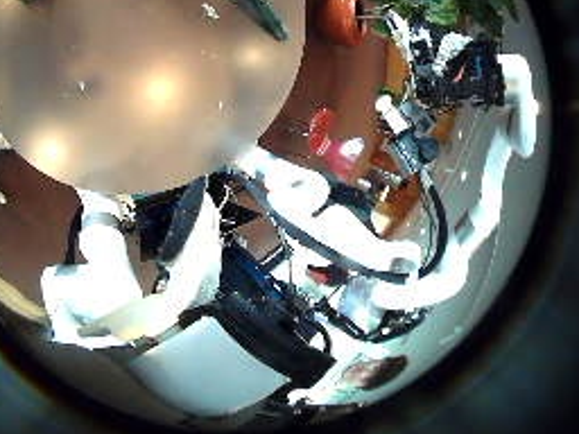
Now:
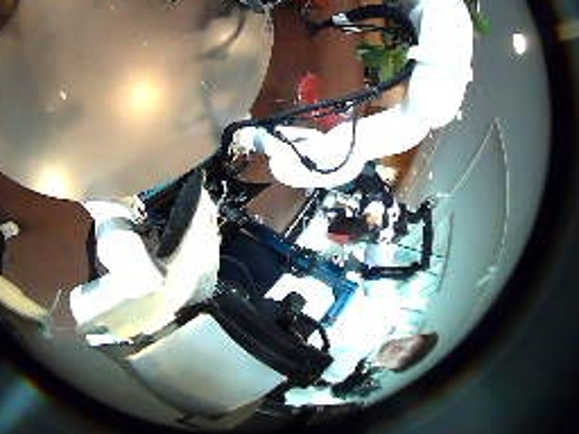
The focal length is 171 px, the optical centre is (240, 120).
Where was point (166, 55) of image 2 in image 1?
[191, 69]
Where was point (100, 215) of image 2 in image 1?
[89, 206]
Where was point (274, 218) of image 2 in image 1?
[256, 248]
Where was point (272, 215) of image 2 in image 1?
[255, 245]
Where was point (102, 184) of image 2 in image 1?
[101, 175]
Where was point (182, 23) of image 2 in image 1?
[213, 42]
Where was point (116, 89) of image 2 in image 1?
[136, 90]
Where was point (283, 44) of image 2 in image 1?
[306, 76]
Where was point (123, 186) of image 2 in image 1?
[121, 182]
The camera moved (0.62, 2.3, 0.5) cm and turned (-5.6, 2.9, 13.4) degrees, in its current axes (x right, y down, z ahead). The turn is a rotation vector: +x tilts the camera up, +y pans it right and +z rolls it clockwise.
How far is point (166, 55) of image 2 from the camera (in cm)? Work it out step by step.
Same point in image 1: (191, 69)
Lens distortion: too large to triangulate
Depth by eye ≈ 33.2 cm
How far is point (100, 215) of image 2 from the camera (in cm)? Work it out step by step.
Same point in image 1: (89, 206)
Lens distortion: too large to triangulate
Depth by eye ≈ 25.7 cm
